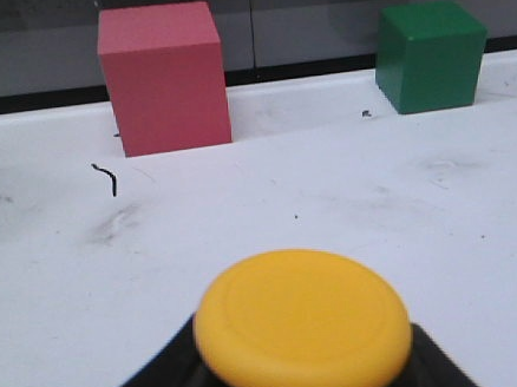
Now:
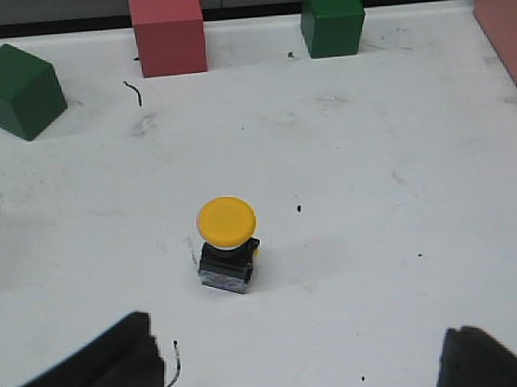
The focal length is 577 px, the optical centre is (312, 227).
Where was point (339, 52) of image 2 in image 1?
[445, 103]
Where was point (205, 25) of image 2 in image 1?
[229, 88]
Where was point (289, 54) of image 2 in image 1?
[364, 113]
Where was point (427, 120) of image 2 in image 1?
out of view
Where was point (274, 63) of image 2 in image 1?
[341, 124]
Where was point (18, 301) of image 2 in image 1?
out of view
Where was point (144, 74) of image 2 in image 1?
[127, 152]
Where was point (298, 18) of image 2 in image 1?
[371, 73]
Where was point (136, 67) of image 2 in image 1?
[115, 145]
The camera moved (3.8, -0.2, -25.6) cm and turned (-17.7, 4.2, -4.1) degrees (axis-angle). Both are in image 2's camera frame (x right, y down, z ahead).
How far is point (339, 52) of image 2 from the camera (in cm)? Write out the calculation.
Same point in image 1: (445, 103)
Lens distortion: small
Corrected for the turn = (445, 103) rotated by (17.7, -4.2, 4.1) degrees = (431, -90)
Shift in y = -90 - 52 = -142 px
Pixels from centre = -90 - 227 = -317 px
Depth = (focal length · move down - pixels from centre · move ahead) / shift = (577 · (-0.2) - (-317) · (-25.6)) / (-142) = (-115.4 - 8115.2) / (-142) = -8230.6 / (-142) = 58.0 cm
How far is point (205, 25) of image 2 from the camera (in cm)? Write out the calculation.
Same point in image 1: (229, 88)
Lens distortion: small
Corrected for the turn = (229, 88) rotated by (17.7, -4.2, 4.1) degrees = (189, -135)
Shift in y = -135 - 25 = -160 px
Pixels from centre = -135 - 227 = -362 px
Depth = (focal length · move down - pixels from centre · move ahead) / shift = (577 · (-0.2) - (-362) · (-25.6)) / (-160) = (-115.4 - 9267.2) / (-160) = -9382.6 / (-160) = 58.6 cm
